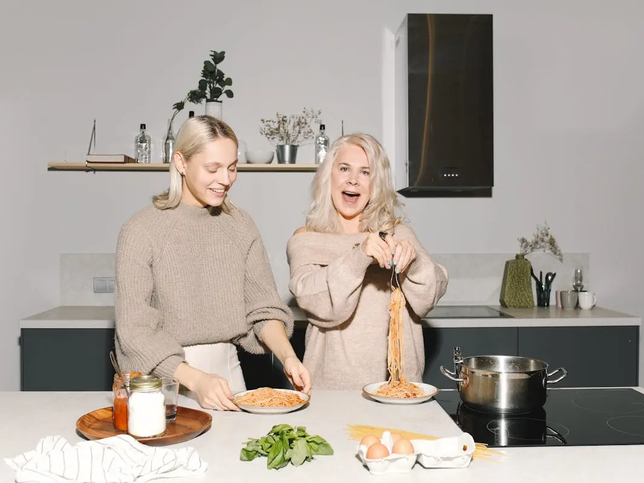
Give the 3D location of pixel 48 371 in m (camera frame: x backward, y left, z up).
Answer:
(-3.37, 1.33, -0.63)

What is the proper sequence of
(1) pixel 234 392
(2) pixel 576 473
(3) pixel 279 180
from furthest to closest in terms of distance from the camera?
(3) pixel 279 180
(1) pixel 234 392
(2) pixel 576 473

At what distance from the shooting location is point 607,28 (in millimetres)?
4061

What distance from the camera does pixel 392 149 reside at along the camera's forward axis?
13.0ft

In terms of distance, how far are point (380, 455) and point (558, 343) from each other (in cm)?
241

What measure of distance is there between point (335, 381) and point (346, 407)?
0.55m

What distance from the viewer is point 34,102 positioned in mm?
3869

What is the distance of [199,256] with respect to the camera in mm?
2113

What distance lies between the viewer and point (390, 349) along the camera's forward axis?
2.14 m

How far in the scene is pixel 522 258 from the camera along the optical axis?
156 inches

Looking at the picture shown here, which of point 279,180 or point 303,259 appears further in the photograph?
point 279,180

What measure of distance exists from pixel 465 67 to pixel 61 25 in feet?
7.33

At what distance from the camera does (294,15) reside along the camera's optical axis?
396cm

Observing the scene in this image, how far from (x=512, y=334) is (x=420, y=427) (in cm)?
199

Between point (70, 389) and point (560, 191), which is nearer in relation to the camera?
point (70, 389)

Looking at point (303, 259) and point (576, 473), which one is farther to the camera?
point (303, 259)

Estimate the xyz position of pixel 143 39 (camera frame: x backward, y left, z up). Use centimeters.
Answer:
(-390, 100, 113)

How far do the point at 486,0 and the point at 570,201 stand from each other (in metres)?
1.26

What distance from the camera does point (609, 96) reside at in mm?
4073

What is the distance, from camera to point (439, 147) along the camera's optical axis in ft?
11.8

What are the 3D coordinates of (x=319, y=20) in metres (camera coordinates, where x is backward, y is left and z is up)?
(-3.97, 0.01, 1.26)

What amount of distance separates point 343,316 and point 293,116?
2.01m

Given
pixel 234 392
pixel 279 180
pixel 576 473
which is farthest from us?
pixel 279 180
